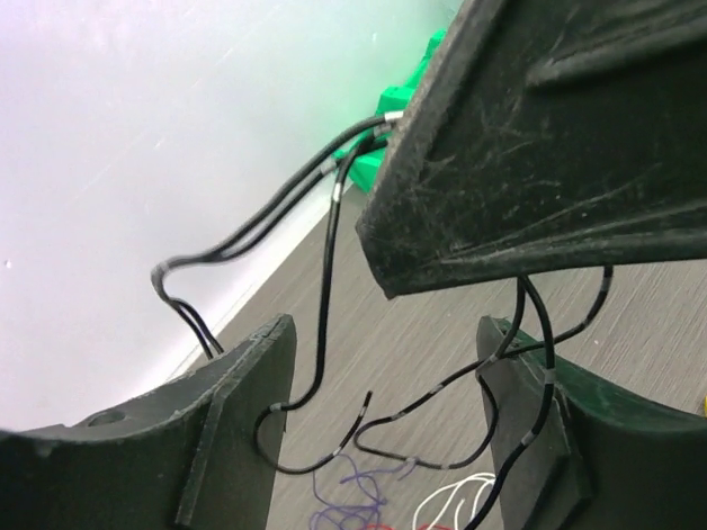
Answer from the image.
(1) quick q: the surface at x=462, y=305 under 39 centimetres from the cam? Write 1 for yes and 0 for no.
Solution: 0
(2) How big is the depth gap between the surface at x=285, y=223 and the surface at x=5, y=340, in cm? Number only.
Solution: 16.2
(3) Report the depth value at the surface at x=176, y=72. (in cm) Number only.
Solution: 55.3
